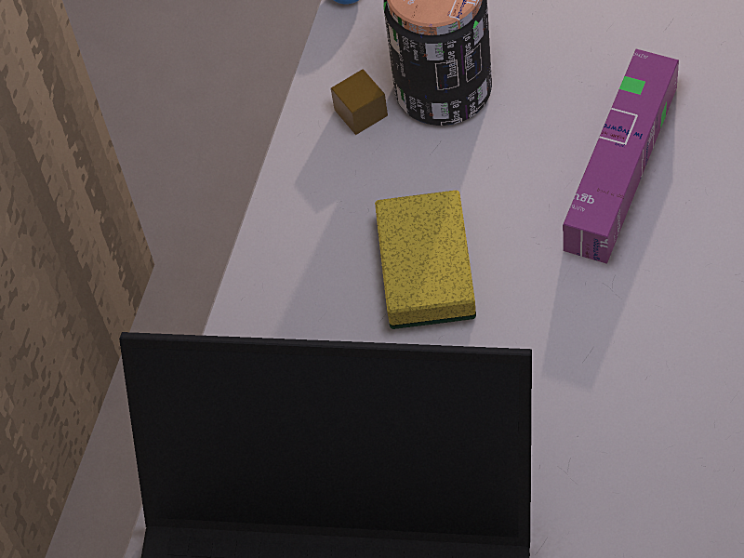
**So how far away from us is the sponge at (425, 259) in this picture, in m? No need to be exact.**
Roughly 1.7 m.

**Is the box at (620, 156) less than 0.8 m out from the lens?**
No.

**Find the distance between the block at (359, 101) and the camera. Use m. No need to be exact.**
Roughly 1.7 m.

